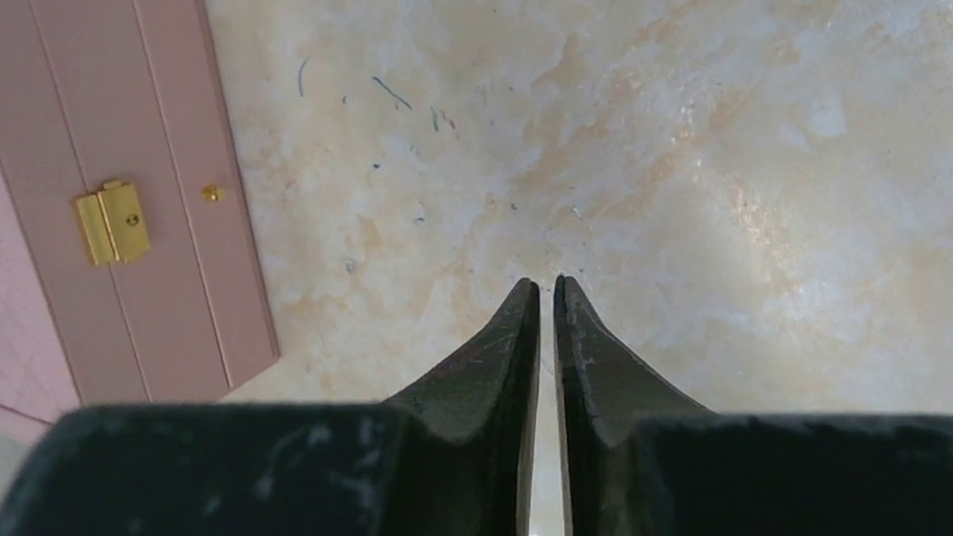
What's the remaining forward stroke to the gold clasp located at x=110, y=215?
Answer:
About 9.0 cm along the axis.
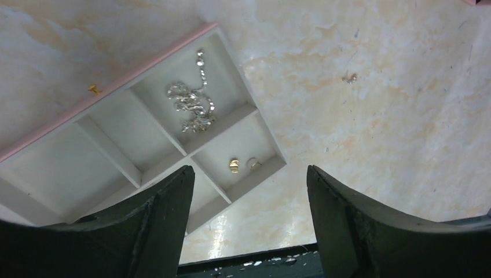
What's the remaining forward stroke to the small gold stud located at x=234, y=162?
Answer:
About 8.0 cm along the axis.
